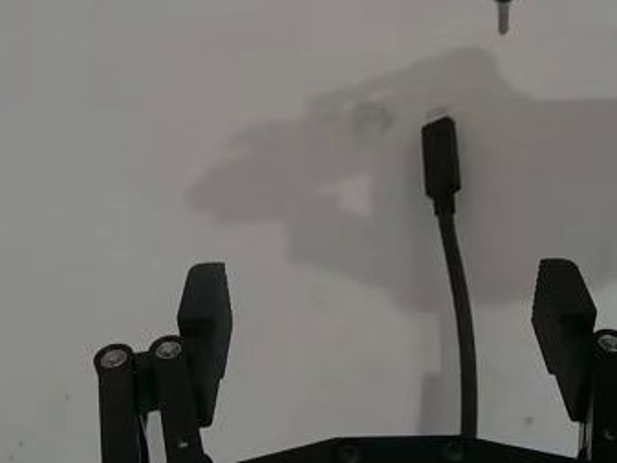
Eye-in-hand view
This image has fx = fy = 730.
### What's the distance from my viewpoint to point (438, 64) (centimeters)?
26 centimeters

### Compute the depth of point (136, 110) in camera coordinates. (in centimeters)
30 centimeters

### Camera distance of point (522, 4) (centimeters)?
27 centimeters

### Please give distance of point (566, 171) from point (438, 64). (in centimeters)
6 centimeters

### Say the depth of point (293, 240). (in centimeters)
25 centimeters

